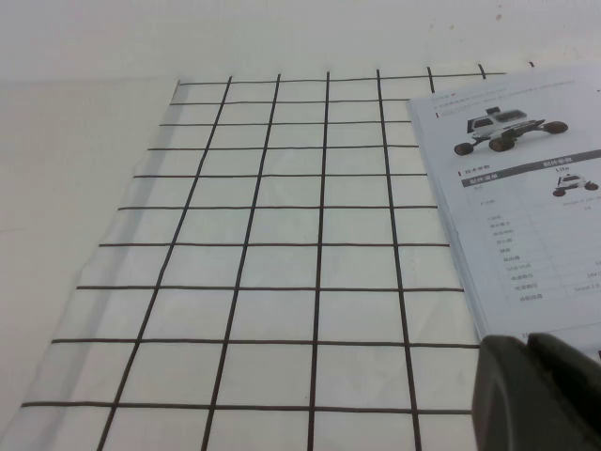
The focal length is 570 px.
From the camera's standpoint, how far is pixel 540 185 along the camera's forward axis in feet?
1.216

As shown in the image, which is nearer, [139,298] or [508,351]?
[508,351]

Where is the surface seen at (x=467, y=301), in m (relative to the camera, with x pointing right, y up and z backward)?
(0.095, -0.038, -0.319)

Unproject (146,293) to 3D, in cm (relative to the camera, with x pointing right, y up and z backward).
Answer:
(-9.1, -3.6, -34.4)

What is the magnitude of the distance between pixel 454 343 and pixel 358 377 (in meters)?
0.055

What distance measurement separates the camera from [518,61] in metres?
0.548

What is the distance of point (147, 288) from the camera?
0.346 m

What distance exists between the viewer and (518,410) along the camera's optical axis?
8.5 centimetres

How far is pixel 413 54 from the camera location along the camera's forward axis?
0.553 meters

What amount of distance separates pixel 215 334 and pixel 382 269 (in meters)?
0.108

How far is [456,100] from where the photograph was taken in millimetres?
476

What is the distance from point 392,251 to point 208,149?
0.188 metres

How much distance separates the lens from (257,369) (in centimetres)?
29.5

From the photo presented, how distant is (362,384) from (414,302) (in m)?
0.064

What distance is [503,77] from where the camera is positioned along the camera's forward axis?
1.576 feet

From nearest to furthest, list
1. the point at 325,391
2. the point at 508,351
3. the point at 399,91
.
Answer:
the point at 508,351, the point at 325,391, the point at 399,91

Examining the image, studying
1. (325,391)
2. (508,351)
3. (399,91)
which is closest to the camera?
(508,351)

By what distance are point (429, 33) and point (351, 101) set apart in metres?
0.107

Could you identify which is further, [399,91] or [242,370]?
[399,91]

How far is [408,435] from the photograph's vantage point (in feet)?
0.857

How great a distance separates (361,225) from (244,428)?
0.161m

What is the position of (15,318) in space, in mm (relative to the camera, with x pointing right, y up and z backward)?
(-165, -50, -335)
